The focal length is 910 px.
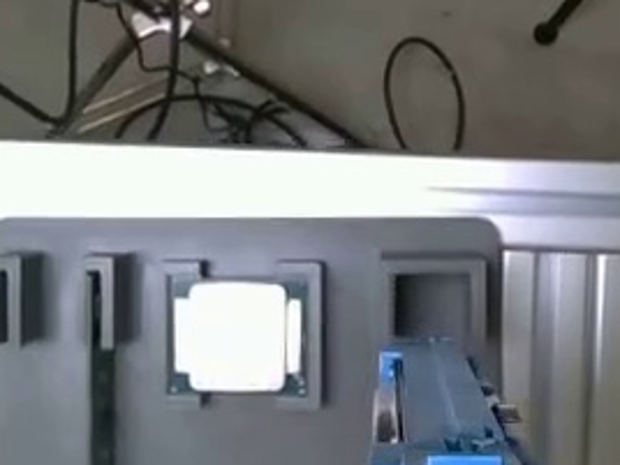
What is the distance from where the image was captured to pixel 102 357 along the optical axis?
0.370 m

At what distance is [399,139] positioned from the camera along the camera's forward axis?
1.195 m

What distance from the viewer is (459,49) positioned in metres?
1.193

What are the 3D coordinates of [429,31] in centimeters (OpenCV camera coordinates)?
(16.0, -26.9, 119.5)

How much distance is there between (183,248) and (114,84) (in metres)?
0.778

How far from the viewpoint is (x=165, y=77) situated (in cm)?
111.4

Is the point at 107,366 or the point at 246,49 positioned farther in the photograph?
the point at 246,49

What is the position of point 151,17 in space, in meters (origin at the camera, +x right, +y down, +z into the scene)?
(-0.141, -0.193, 0.820)

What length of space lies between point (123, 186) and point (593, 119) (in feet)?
3.042

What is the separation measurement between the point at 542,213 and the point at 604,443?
0.098 metres

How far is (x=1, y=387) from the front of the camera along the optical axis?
15.07 inches

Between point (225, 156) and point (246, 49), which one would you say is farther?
point (246, 49)

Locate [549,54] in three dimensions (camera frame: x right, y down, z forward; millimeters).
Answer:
(319, -238, 1183)

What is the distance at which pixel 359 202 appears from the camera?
37.3 centimetres

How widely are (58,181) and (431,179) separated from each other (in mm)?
153

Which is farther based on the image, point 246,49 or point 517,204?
point 246,49

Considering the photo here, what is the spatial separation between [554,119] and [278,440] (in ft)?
2.978

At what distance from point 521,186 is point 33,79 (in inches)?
39.39

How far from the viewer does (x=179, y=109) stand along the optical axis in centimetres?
118.1

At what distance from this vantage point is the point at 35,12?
1.238 meters

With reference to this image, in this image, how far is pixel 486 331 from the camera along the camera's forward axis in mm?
365
